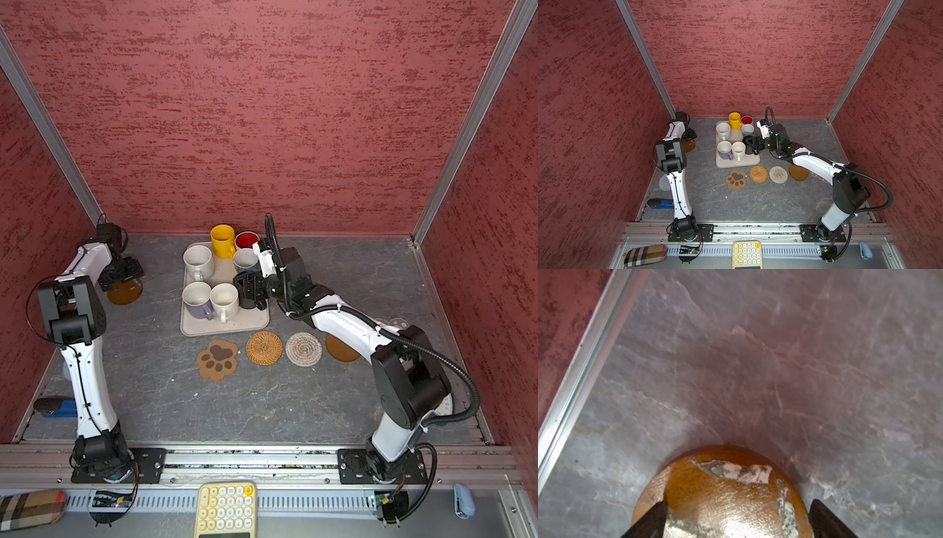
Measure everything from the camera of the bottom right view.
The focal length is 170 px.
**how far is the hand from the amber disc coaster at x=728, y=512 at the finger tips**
Around 0.5 centimetres.

